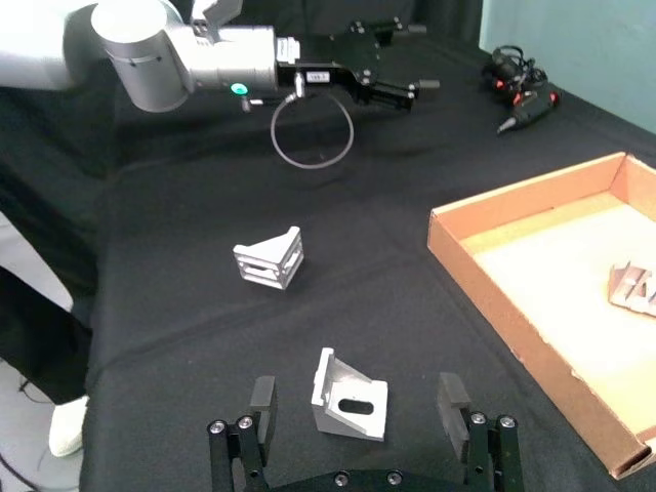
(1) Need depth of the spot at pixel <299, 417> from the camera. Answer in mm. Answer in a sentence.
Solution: The z-distance from the camera to the spot at pixel <299, 417> is 250 mm.
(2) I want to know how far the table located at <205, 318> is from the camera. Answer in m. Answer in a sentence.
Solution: Seen from the camera, the table located at <205, 318> lies at a depth of 0.310 m.
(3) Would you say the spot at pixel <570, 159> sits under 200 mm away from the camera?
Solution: Nope.
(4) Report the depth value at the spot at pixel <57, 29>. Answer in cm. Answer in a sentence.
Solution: The spot at pixel <57, 29> is at a depth of 33.1 cm.
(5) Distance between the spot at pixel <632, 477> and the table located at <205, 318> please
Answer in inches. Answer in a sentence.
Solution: In the real scene, the spot at pixel <632, 477> and the table located at <205, 318> are separated by 11.1 in, point to point.
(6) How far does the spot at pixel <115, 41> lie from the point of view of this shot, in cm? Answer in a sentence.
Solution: The distance from the camera to the spot at pixel <115, 41> is 32.5 cm.
